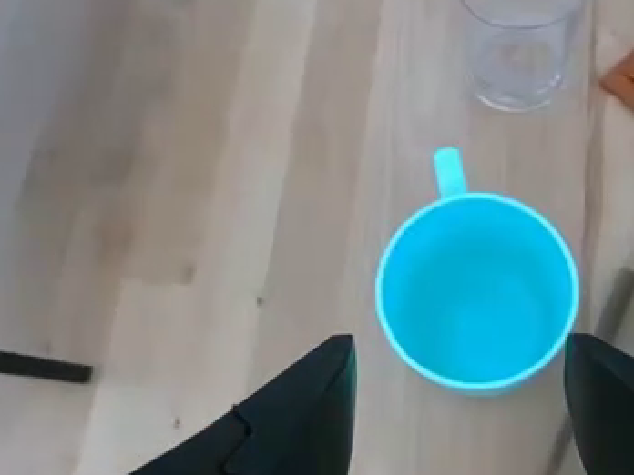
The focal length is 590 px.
What depth would a depth sensor at the camera report for the surface at (x=383, y=224)? 14.2 inches.
In this picture, how far from the camera is the surface at (x=565, y=310)? 9.4 inches.
Is the camera closer to the surface at (x=336, y=370) than to the surface at (x=458, y=474)? Write 1 for yes and 0 for no. 1
Judging by depth only, is the surface at (x=560, y=459) nearer to the viewer than the surface at (x=245, y=122)? Write 1 for yes and 0 for no. 1
From where this photo was taken, how far away is the surface at (x=161, y=373)? 14.4 inches.
